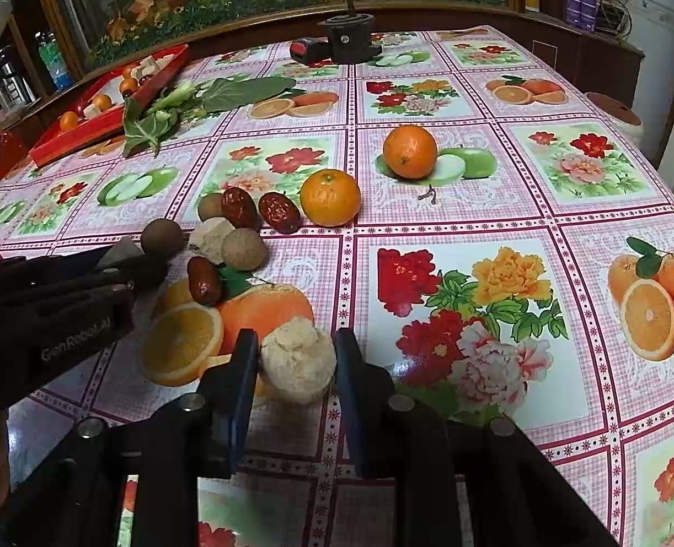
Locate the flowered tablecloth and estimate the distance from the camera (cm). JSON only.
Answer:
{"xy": [490, 221], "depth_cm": 17.9}

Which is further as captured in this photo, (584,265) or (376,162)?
(376,162)

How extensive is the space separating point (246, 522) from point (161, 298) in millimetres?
124

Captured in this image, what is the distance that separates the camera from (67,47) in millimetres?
827

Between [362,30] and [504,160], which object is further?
[362,30]

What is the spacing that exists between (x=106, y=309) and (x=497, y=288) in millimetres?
166

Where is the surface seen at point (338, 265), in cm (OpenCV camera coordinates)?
(0.1, -0.4, 17.3)

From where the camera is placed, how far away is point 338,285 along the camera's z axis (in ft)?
0.54

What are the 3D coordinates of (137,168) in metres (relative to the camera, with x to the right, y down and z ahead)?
(-0.182, -0.097, 0.263)

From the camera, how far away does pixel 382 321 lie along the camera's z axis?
15.0cm

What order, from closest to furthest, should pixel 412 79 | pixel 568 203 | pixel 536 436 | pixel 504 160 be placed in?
pixel 536 436
pixel 568 203
pixel 504 160
pixel 412 79

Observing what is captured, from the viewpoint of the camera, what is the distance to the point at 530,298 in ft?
0.47

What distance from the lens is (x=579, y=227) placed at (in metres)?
0.16

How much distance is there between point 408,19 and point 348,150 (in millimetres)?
1029

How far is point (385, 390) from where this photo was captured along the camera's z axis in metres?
0.09

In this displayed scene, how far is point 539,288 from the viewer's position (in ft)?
0.48

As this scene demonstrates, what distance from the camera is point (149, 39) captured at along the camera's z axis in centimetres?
92.6

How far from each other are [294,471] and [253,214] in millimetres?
130
